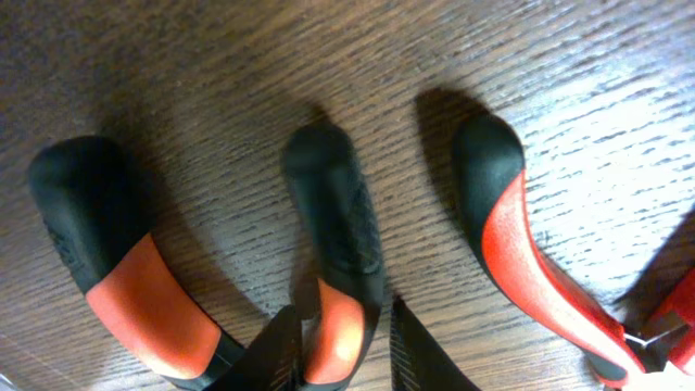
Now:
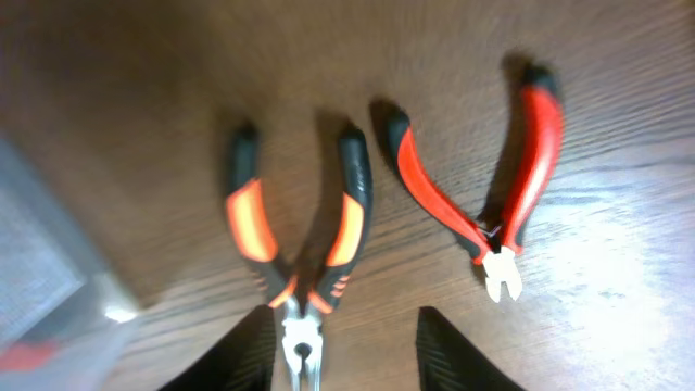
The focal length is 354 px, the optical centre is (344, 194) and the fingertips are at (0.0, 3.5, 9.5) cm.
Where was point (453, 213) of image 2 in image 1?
[580, 319]
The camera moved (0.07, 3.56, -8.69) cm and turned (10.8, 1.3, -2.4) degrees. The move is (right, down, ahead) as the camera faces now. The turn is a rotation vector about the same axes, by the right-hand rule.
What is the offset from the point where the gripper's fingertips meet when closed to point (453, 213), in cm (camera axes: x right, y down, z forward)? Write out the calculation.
In image 1: (580, 319)
Lens distortion: small
With the camera's turn undone = (580, 319) rotated by (-10.8, -1.3, 2.4) degrees = (583, 409)
Parallax in y = 409 - 213 = 196 px
Pixels from centre = 409 - 194 = 215 px
Depth = (focal length × move down - pixels from centre × move ahead) / parallax = (354 × 3.56 - 215 × (-8.69)) / 196 = (1260.24 - (-1868.35)) / 196 = 3128.59 / 196 = 16.0 cm
Right of the camera = (x - centre x) × depth / focal length = (453 - 344) × 16.0 / 354 = 4.9 cm
Down from the camera = (y - centre y) × depth / focal length = (213 - 194) × 16.0 / 354 = 0.9 cm
Offset = (right, down, depth) - fingertips = (4.9, 0.9, 16.0) - (0.0, 3.5, 9.5) = (4.9, -2.6, 6.5) cm
Is that point where the fingertips would close? no
